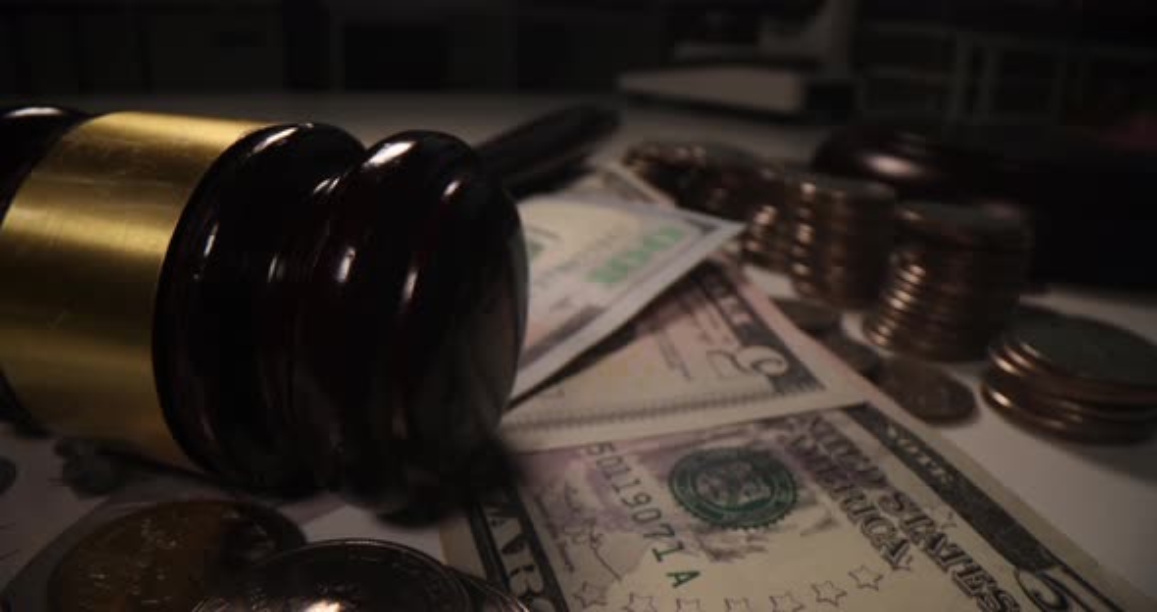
[request] how long the silver coin at (x=926, y=391) is (metres)?
[reply] 0.023
[request] Looking at this photo, is the silver coin at (x=926, y=391) or the gavel handle farther from where the picture was taken?
[reply] gavel handle
[request] What does the gavel handle measure across (metres)?
[reply] 0.021
